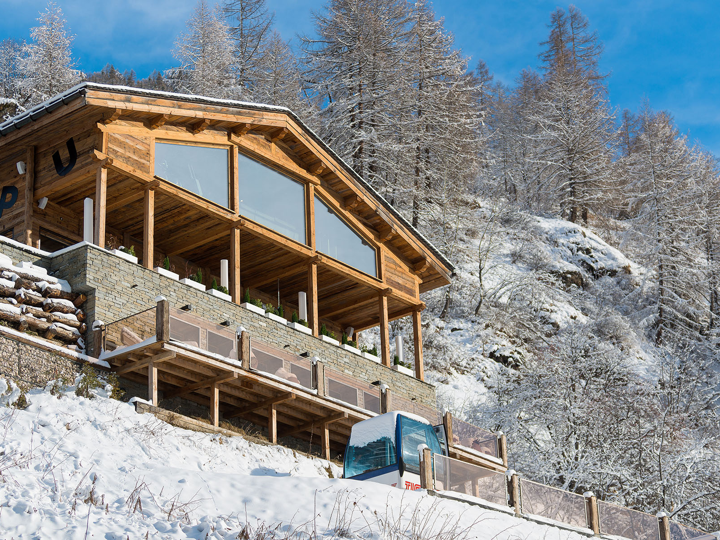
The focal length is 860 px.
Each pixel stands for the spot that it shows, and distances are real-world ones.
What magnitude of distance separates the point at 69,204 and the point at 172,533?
13202mm

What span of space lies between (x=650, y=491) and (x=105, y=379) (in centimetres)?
1566

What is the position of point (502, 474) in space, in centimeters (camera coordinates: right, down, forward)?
(274, 394, 1653)

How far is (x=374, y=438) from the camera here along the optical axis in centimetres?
1669

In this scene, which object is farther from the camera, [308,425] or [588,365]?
[588,365]

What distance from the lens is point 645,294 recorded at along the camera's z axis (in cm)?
4626

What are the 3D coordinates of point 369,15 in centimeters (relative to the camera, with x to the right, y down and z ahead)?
(46, -1261, 4281)

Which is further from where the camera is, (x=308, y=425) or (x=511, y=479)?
(x=308, y=425)

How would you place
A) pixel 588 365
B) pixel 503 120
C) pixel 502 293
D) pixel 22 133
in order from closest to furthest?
pixel 22 133
pixel 588 365
pixel 502 293
pixel 503 120

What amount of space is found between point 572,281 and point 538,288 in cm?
403

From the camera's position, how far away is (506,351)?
3684 cm

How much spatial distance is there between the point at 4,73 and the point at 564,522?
215 ft

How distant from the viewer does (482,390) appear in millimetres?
33822

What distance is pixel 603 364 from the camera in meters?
29.6

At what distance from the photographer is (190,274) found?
2456 cm

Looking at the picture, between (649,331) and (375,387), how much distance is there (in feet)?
92.3

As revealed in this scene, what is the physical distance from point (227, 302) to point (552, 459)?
11.3m

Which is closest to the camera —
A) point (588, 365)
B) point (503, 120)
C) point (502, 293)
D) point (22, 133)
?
point (22, 133)

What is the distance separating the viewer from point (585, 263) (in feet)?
154

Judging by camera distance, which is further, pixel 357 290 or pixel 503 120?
pixel 503 120

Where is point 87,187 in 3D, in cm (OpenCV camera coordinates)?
(-658, -198, 2089)

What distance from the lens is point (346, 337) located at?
84.5 ft

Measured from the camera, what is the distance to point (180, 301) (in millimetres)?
19626
